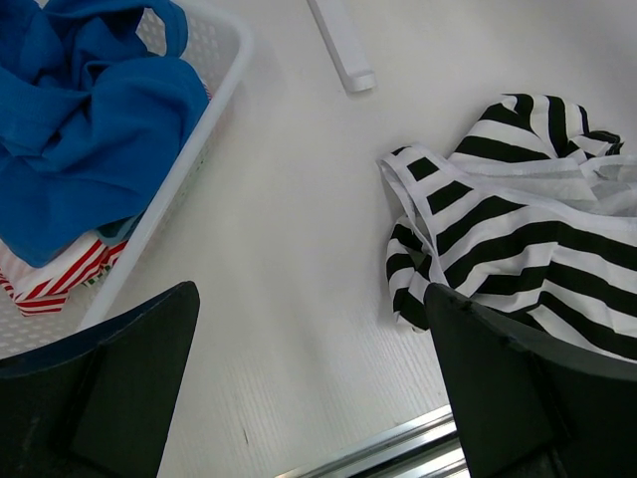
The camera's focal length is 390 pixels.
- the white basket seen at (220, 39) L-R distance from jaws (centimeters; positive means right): -9.4
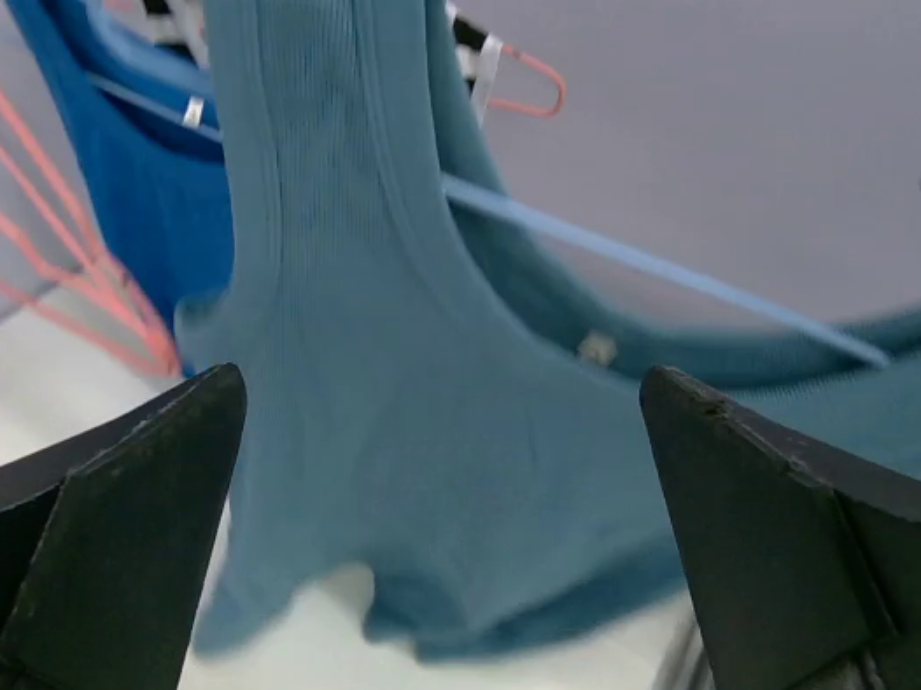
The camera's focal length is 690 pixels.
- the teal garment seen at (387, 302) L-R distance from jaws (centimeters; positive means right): -2.3
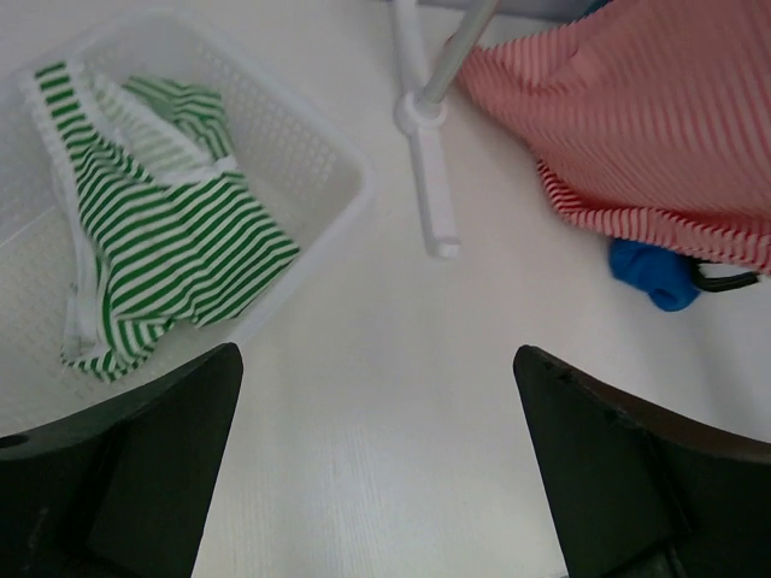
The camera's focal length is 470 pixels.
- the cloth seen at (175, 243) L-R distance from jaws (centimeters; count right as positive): -16.0
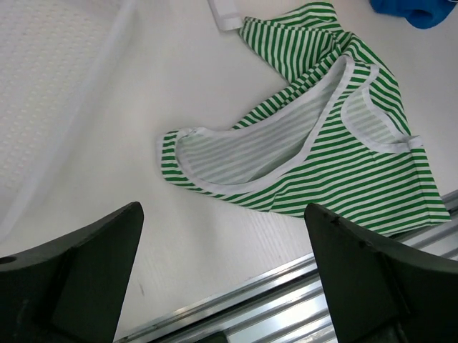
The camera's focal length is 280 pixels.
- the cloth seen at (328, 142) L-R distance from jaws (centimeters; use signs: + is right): +13.3
